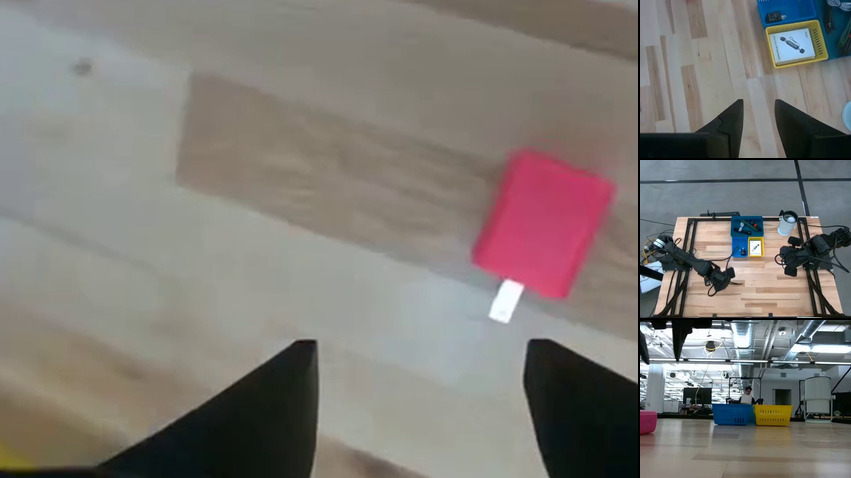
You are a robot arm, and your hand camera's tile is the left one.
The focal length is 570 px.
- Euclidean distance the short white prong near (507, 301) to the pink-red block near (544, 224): 47 millimetres
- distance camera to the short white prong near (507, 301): 209 millimetres
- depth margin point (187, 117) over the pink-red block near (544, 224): 69 millimetres
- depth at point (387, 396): 235 millimetres
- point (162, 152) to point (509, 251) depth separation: 71 millimetres
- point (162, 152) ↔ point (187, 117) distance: 19 millimetres
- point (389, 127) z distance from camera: 213 millimetres
